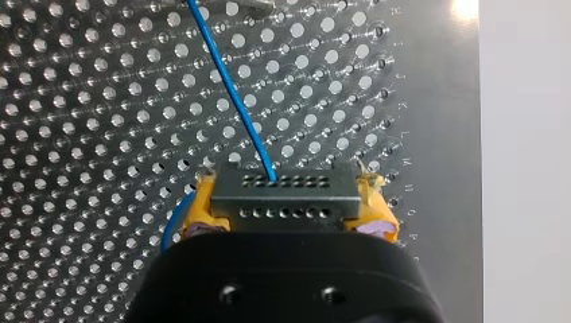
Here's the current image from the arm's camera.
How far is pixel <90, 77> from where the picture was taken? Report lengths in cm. 32.0
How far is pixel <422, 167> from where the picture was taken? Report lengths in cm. 31.6
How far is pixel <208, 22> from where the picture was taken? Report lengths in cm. 29.8
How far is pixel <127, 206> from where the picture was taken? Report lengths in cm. 35.4
